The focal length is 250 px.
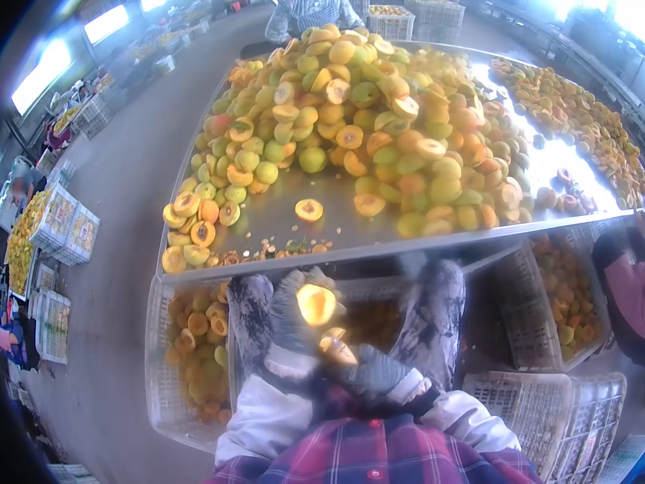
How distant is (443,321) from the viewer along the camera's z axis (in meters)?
0.387

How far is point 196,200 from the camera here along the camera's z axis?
52.9cm

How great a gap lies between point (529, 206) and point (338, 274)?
0.673 m

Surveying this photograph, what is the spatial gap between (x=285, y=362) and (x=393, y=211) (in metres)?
0.402

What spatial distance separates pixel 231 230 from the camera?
597mm

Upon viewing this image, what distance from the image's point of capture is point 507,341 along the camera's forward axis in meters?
0.691

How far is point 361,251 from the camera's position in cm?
44.9

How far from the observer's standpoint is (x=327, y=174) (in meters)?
0.614

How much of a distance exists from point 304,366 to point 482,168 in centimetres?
52.4

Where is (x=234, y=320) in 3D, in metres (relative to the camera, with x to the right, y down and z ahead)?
(-0.197, 0.167, 0.499)

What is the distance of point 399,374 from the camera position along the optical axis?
11.72 inches

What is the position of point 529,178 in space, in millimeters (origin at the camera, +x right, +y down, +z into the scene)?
(585, -195, 513)

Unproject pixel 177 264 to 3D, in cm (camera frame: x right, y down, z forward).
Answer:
(-34.1, 4.7, 50.5)

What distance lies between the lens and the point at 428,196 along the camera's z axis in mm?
466

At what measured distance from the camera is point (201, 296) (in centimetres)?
70.6

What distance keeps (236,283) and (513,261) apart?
0.844 metres
